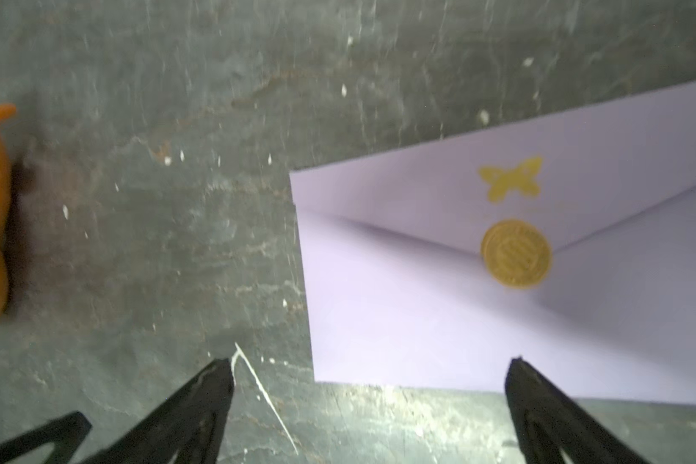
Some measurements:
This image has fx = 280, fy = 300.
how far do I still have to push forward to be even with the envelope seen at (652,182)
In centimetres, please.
Around 4.0 centimetres
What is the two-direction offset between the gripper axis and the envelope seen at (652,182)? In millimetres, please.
Right 106 millimetres, up 48 millimetres
